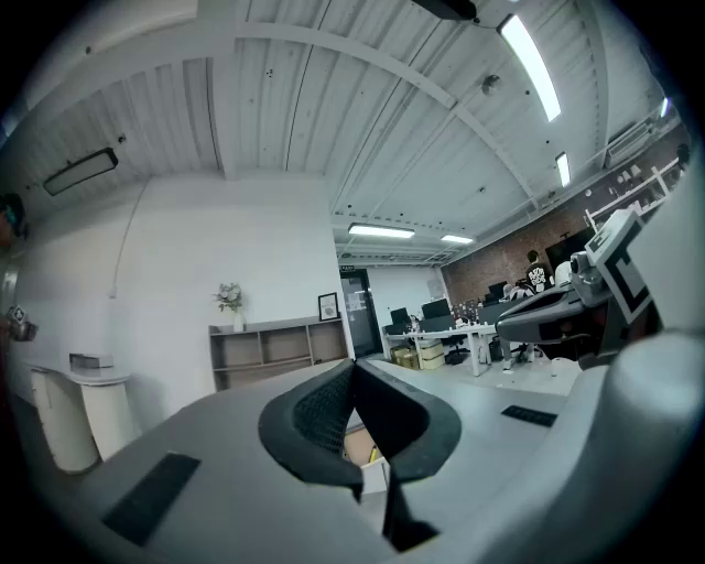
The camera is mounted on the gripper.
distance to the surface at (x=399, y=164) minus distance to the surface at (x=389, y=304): -3.0 m
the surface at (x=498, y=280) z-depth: 4.2 m
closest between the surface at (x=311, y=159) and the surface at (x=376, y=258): The surface at (x=311, y=159)
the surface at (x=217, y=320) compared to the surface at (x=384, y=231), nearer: The surface at (x=217, y=320)
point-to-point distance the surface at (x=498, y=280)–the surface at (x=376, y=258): 3.9 m
